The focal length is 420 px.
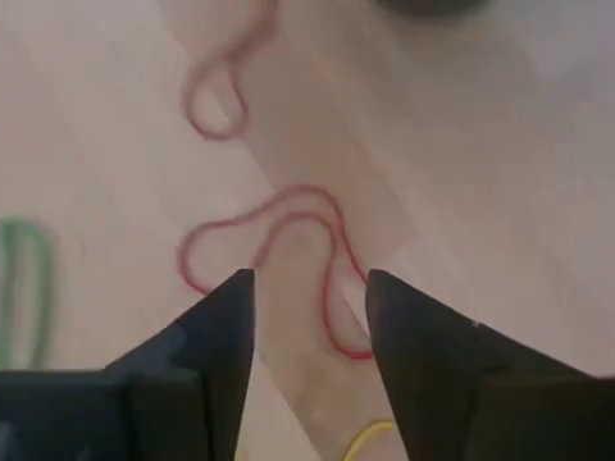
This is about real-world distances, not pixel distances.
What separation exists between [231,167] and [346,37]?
8.7 centimetres

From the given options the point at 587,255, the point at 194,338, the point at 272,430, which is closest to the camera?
the point at 194,338

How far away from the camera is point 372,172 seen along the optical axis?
20.2 centimetres

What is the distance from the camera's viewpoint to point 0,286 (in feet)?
0.598

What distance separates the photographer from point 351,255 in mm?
196

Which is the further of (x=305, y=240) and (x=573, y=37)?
(x=573, y=37)

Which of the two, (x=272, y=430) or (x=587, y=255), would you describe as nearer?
(x=272, y=430)

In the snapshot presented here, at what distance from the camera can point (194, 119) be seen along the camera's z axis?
0.199m

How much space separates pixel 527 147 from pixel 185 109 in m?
0.166

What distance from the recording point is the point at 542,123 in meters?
0.211

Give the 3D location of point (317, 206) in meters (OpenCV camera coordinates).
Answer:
(0.004, -0.011, 0.198)

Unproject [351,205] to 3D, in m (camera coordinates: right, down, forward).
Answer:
(0.020, -0.012, 0.199)

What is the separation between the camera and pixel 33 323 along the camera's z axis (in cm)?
18.1

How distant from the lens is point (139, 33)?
0.202m

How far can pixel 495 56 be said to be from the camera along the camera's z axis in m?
0.213

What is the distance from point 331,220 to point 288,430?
9.7 centimetres

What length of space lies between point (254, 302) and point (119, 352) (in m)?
0.066

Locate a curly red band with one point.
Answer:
[301, 215]
